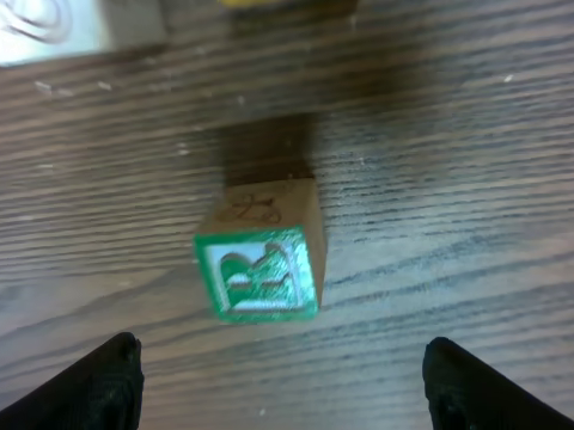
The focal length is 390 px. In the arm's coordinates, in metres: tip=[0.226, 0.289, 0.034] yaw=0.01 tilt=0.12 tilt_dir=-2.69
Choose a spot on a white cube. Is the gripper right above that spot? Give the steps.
White cube: at (38, 28)
Where the gripper would land: (296, 320)
Gap right in the picture ≈ -0.054 m
Gap up in the picture ≈ 0.072 m
Picture right, in the arm's axes = (cos(yaw), sin(yaw)) = (cos(0.01), sin(0.01)) = (1.000, 0.010)
Picture up, in the arm's axes = (-sin(yaw), cos(yaw)) = (-0.010, 1.000)
Move = gap right · picture right + gap up · picture up = -0.054 · (1.000, 0.010) + 0.072 · (-0.010, 1.000) = (-0.055, 0.071) m
Goal = tip + move = (0.226, 0.289) + (-0.055, 0.071) = (0.171, 0.360) m
Length of the move = √((-0.055)² + 0.071²) = 0.090 m
Lined up (within 0.02 m)? 0.090 ≥ 0.02, so no
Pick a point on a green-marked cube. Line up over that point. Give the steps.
Green-marked cube: at (260, 265)
Where the gripper would land: (296, 320)
Gap right in the picture ≈ -0.009 m
Gap up in the picture ≈ 0.017 m
Picture right, in the arm's axes = (cos(yaw), sin(yaw)) = (cos(0.01), sin(0.01)) = (1.000, 0.010)
Picture up, in the arm's axes = (-sin(yaw), cos(yaw)) = (-0.010, 1.000)
Move = gap right · picture right + gap up · picture up = -0.009 · (1.000, 0.010) + 0.017 · (-0.010, 1.000) = (-0.009, 0.017) m
Goal = tip + move = (0.226, 0.289) + (-0.009, 0.017) = (0.217, 0.306) m
Length of the move = √((-0.009)² + 0.017²) = 0.019 m
Lined up before moving (within 0.02 m)? 0.019 < 0.02, so yes
